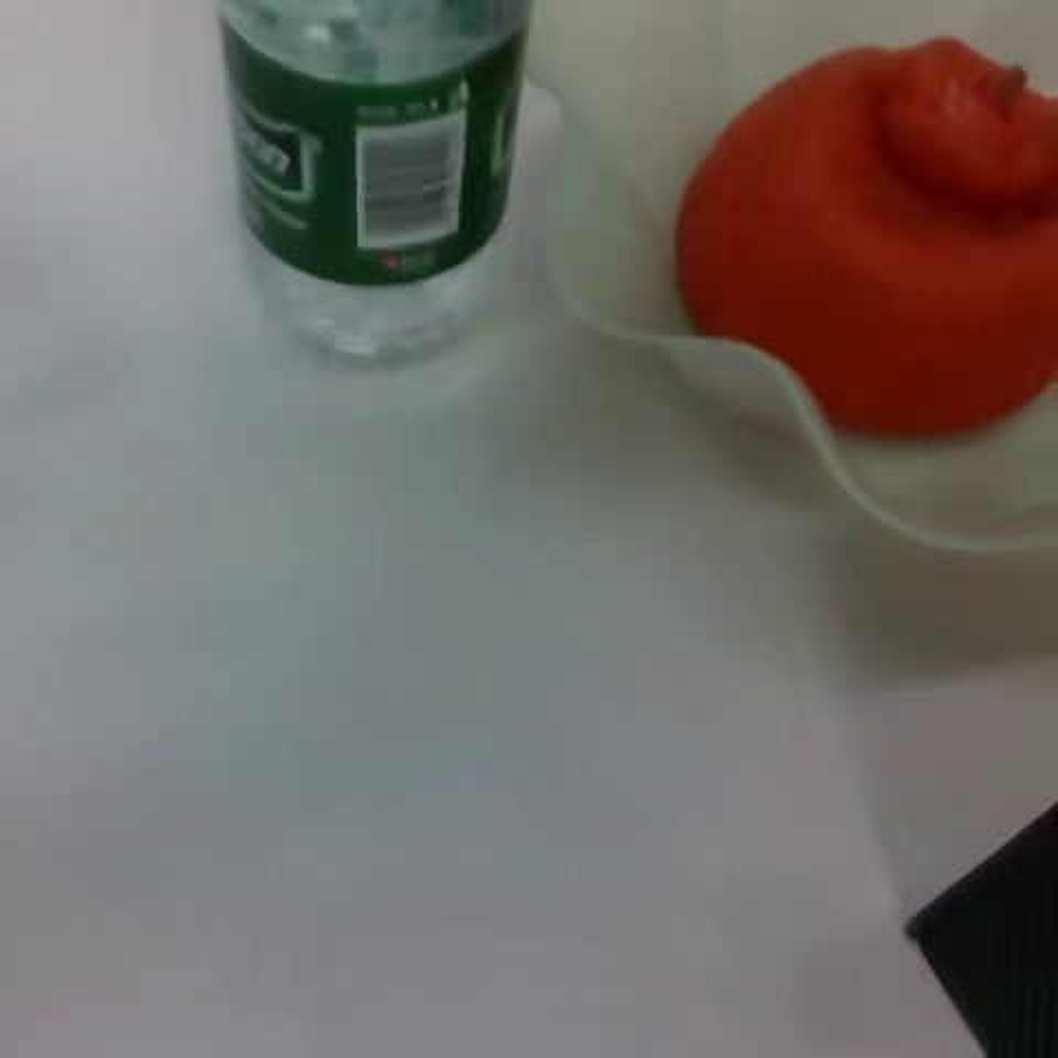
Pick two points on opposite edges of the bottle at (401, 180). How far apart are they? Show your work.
Physical size ≈ 5.4 cm
Edges: (241, 180), (508, 180)
Size in pixels = 508 − 241 = 267 px
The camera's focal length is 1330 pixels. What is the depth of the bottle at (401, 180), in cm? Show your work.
Depth = focal length × physical size / size in pixels = 1330 × 5.4 / 267 = 26.9 cm
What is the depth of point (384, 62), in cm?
23.3
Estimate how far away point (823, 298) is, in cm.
26.3
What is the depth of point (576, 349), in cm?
30.9
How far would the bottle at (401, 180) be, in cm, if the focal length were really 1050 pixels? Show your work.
Depth = focal length × physical size / size in pixels = 1050 × 5.4 / 267 = 21.2 cm
